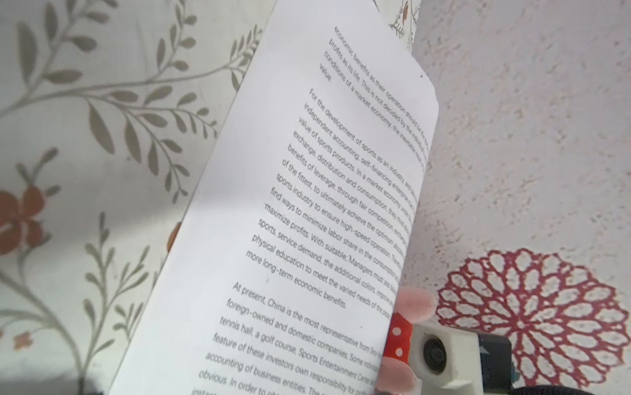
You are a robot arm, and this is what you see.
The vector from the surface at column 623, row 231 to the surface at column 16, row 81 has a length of 47 cm.
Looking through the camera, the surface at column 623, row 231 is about 38 cm away.
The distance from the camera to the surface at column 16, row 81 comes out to 5 cm.
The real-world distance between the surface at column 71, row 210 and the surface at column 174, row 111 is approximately 4 cm.
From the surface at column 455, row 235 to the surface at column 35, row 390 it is 43 cm.
